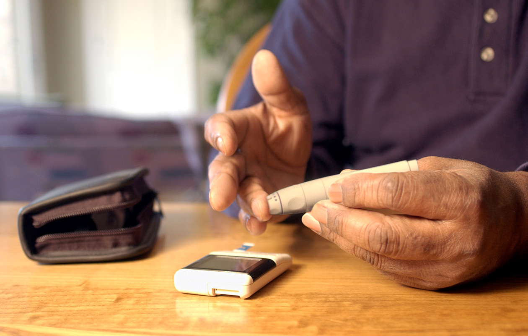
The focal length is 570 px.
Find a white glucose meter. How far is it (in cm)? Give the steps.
Location: (231, 273)
Endpoints: (174, 281), (290, 263)
Apparent size = sqrt((290 - 174)**2 + (281 - 263)**2) = 117 px
Real size ~ 6.8 cm
Depth = focal length * real size / apparent size = 570 * 6.8 / 117 = 33.1 cm
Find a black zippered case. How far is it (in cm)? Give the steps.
Location: (91, 220)
Endpoints: (19, 236), (160, 209)
Apparent size = sqrt((160 - 19)**2 + (236 - 209)**2) = 144 px
Real size ~ 9.9 cm
Depth = focal length * real size / apparent size = 570 * 9.9 / 144 = 39.2 cm
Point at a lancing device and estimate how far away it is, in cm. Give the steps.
Location: (320, 189)
Endpoints: (269, 206), (415, 160)
Apparent size = sqrt((415 - 269)**2 + (206 - 160)**2) = 153 px
Real size ~ 9.9 cm
Depth = focal length * real size / apparent size = 570 * 9.9 / 153 = 36.9 cm
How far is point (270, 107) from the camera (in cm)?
44.9
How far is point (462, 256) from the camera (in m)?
0.318
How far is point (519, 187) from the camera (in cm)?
34.4
